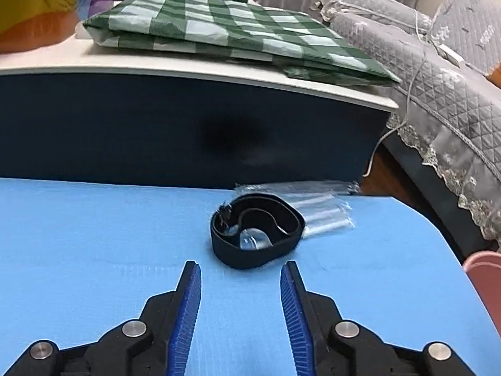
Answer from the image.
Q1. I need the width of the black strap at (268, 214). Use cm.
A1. ~6.3 cm

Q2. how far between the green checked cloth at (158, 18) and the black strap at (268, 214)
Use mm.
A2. ~164 mm

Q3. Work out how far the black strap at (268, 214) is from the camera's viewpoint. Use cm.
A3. ~21.0 cm

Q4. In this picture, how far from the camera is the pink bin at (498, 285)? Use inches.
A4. ~13.1 in

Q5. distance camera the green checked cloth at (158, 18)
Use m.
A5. ~0.201 m

